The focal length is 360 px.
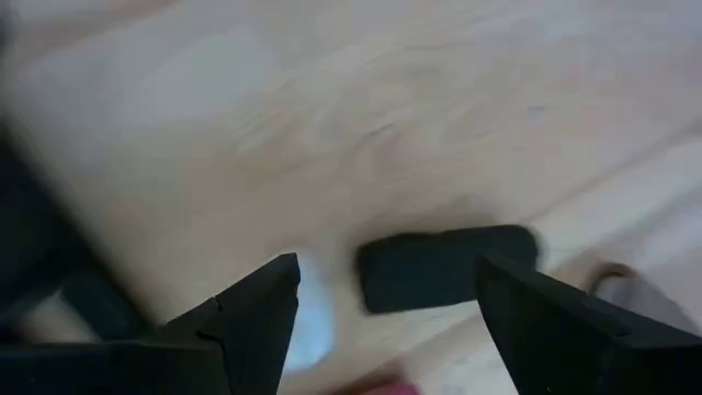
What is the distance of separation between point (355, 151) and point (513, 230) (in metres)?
0.100

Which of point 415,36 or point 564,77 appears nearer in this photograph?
point 415,36

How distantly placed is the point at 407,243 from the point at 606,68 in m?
0.165

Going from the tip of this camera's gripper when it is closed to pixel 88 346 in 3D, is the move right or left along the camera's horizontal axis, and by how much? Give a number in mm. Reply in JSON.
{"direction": "left", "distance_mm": 37}

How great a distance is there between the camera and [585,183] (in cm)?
23.6

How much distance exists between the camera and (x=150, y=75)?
0.163 m

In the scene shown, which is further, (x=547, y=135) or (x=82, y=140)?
(x=547, y=135)

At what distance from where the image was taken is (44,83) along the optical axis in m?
0.155

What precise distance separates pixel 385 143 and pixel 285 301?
0.127 meters

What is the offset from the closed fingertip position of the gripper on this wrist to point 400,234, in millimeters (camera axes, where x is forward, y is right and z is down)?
(107, 19, 1)

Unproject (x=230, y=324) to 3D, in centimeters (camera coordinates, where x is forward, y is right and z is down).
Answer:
(6.3, -2.2, 2.2)

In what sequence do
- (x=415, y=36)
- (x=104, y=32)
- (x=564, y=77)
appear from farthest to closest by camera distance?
(x=564, y=77)
(x=415, y=36)
(x=104, y=32)

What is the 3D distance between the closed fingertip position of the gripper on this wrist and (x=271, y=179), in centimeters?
10.1

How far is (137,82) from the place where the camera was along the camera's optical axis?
163mm

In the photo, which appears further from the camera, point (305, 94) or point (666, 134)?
point (666, 134)

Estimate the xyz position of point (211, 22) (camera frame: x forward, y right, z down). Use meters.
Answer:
(0.163, -0.066, -0.083)

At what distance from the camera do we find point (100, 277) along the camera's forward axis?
0.580 ft

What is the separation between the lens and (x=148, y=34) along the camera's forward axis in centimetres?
15.9

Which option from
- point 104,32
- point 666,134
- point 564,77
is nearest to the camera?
point 104,32

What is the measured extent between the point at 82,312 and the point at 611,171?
1.068 ft

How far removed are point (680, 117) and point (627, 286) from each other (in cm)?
12.3

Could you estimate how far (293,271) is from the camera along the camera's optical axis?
0.096 metres

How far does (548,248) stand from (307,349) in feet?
0.580

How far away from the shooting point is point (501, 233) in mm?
200

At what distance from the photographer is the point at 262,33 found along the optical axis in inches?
6.65

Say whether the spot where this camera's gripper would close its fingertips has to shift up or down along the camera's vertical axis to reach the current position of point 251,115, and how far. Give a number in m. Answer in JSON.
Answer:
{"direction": "up", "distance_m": 0.062}

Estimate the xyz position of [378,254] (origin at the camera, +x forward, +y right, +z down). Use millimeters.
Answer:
(193, 14, 29)
